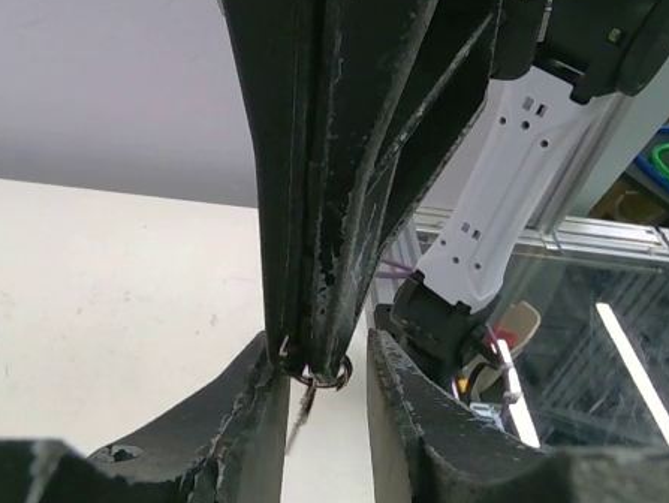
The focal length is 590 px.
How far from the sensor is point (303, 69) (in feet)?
0.301

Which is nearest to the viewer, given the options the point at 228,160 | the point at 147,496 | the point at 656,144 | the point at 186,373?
the point at 147,496

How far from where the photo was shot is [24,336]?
0.551 m

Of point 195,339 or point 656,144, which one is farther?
point 656,144

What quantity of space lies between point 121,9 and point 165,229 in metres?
0.248

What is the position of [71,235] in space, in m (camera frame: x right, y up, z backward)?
(-0.302, 0.018, -0.668)

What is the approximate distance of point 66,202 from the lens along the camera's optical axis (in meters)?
0.708

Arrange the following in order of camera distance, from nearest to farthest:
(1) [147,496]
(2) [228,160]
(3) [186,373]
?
(1) [147,496], (3) [186,373], (2) [228,160]

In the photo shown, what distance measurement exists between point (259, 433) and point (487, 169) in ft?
1.257

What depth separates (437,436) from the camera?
0.081m

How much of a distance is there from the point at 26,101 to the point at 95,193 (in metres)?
0.134

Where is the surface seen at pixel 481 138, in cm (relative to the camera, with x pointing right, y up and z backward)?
(19.5, 15.0, -78.8)

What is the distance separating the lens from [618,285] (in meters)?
0.817

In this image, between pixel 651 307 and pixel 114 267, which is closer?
pixel 114 267

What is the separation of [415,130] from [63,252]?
1.984ft

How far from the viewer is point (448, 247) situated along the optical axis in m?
0.481

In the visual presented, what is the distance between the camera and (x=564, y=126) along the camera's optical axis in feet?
1.323

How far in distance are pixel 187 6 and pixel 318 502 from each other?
0.527 metres

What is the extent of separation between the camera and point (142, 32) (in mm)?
662

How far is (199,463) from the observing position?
6.6cm

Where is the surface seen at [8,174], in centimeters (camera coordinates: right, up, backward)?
(-43.2, 10.2, -76.9)

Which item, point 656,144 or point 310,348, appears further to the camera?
point 656,144
